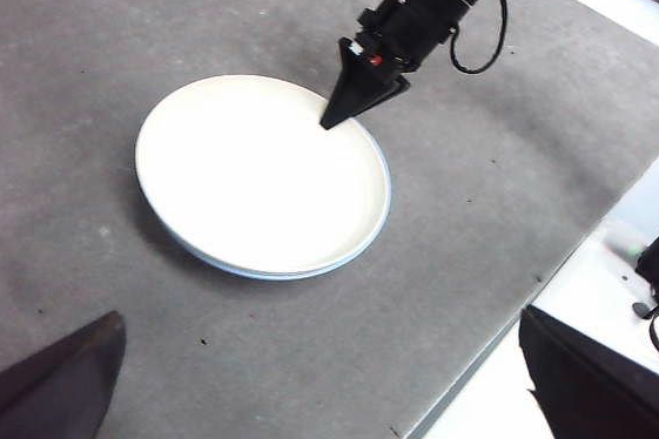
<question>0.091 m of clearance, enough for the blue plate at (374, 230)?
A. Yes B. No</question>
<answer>B</answer>
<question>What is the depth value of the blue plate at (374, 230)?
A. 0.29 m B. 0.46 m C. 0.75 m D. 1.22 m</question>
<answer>B</answer>
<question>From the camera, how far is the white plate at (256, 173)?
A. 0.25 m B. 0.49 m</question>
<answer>B</answer>
